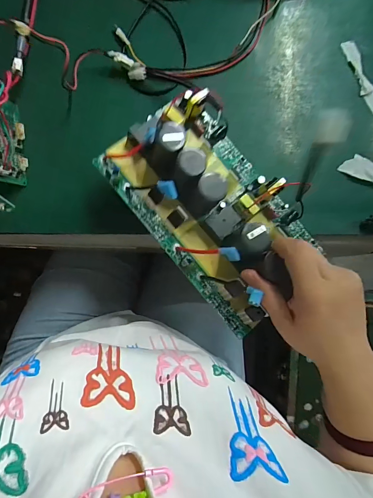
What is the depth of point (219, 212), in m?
0.284
